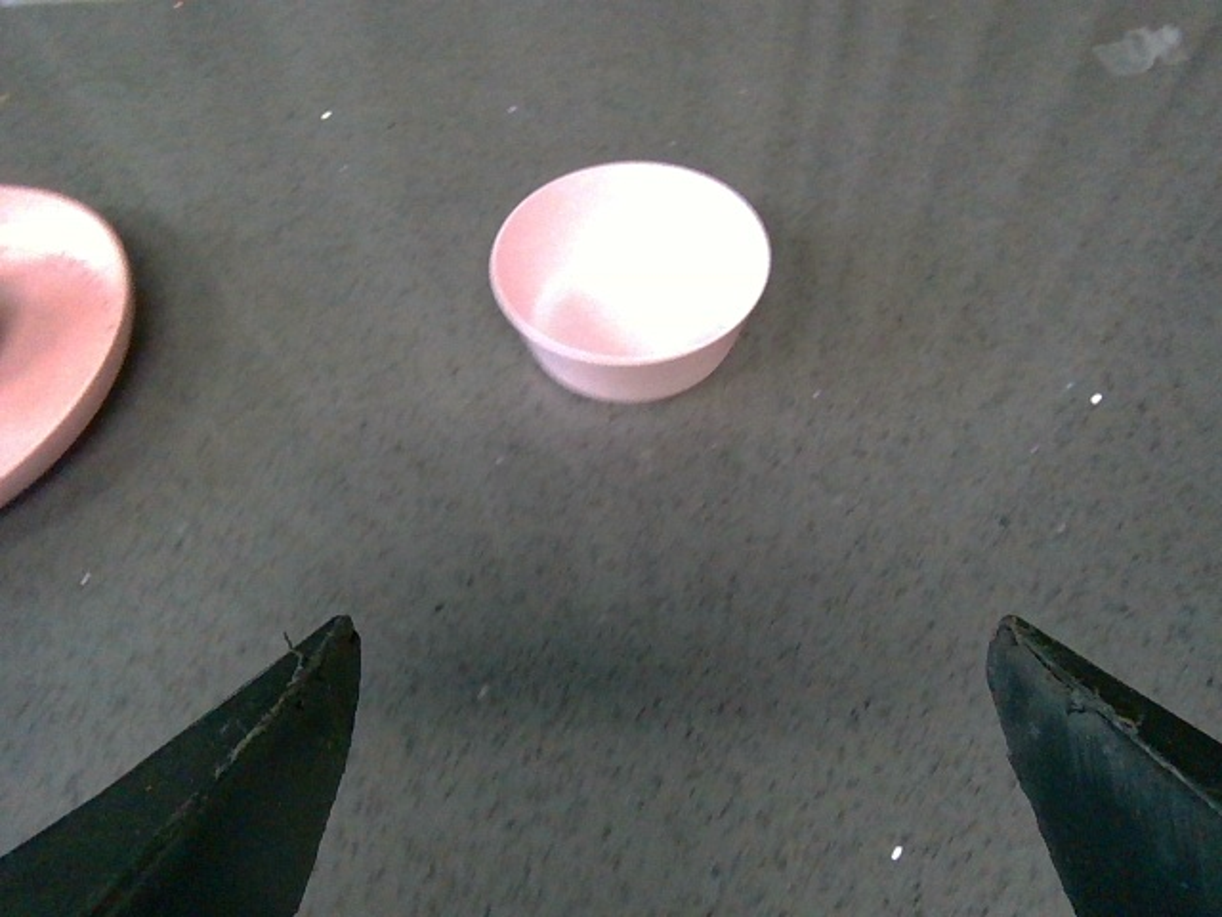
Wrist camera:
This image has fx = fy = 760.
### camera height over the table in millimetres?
around 268 mm

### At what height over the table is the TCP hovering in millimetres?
around 172 mm

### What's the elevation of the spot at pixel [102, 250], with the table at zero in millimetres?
around 20 mm

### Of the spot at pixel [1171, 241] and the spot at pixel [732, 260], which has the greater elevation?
the spot at pixel [732, 260]

